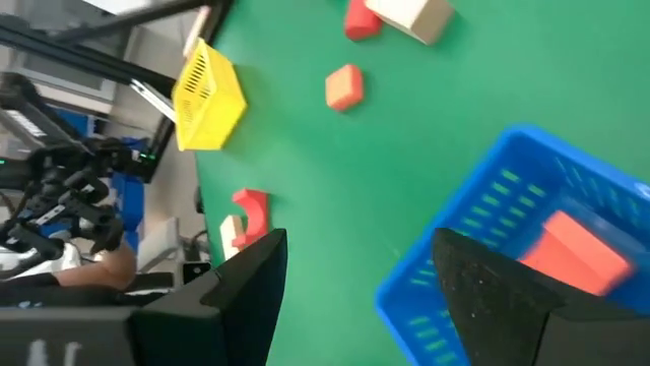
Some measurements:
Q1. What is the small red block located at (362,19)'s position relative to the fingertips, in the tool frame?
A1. 1.9 cm to the right, 8.9 cm up and 21.4 cm forward, relative to the hand.

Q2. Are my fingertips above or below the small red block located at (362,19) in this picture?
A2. In the picture, the fingertips are below the small red block located at (362,19).

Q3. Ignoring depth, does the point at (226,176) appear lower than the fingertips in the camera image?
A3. No.

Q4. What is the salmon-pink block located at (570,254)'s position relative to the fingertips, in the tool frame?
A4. 8.8 cm to the right, 1.7 cm down and 1.7 cm forward, relative to the hand.

